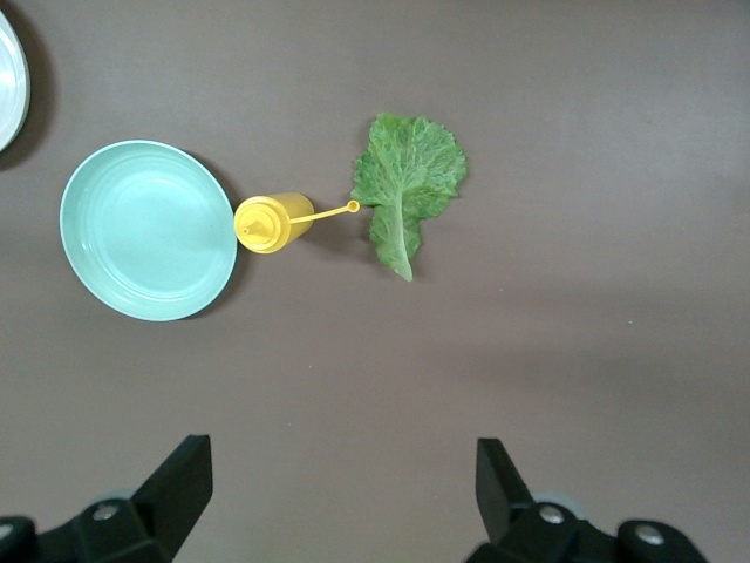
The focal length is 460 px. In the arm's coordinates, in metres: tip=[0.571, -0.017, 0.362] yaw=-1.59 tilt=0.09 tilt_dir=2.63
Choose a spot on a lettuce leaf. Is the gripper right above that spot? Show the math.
Lettuce leaf: pixel (410, 169)
Going straight down, the gripper lands at: (379, 273)
Gap right in the image ≈ 0.035 m
Gap up in the image ≈ 0.115 m
Image right, in the arm's axes = (cos(yaw), sin(yaw)) = (cos(-1.59), sin(-1.59)) = (-0.019, -1.000)
Image up, in the arm's axes = (-sin(yaw), cos(yaw)) = (1.000, -0.019)
Move = gap right × image right + gap up × image up = 0.035 × (-0.019, -1.000) + 0.115 × (1.000, -0.019) = (0.114, -0.037) m
Goal = tip + move = (0.571, -0.017) + (0.114, -0.037) = (0.685, -0.054) m
Distance to move = √(0.114² + (-0.037)²) = 0.120 m
Lined up (within 0.02 m)? 0.120 ≥ 0.02, so no
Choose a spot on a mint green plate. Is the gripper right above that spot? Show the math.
Mint green plate: pixel (147, 219)
Going straight down, the gripper lands at: (379, 273)
Gap right in the image ≈ -0.262 m
Gap up in the image ≈ 0.064 m
Image right, in the arm's axes = (cos(yaw), sin(yaw)) = (cos(-1.59), sin(-1.59)) = (-0.019, -1.000)
Image up, in the arm's axes = (-sin(yaw), cos(yaw)) = (1.000, -0.019)
Move = gap right × image right + gap up × image up = -0.262 × (-0.019, -1.000) + 0.064 × (1.000, -0.019) = (0.069, 0.261) m
Goal = tip + move = (0.571, -0.017) + (0.069, 0.261) = (0.640, 0.244) m
Distance to move = √(0.069² + 0.261²) = 0.270 m
Lined up (within 0.02 m)? 0.270 ≥ 0.02, so no
